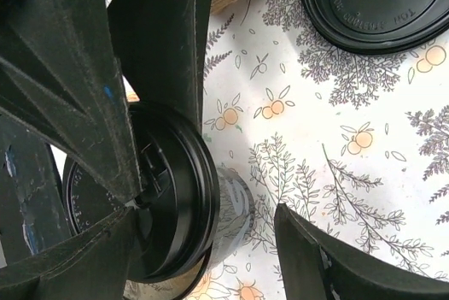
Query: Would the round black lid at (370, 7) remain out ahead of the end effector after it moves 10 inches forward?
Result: Nope
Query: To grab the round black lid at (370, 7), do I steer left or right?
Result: Right
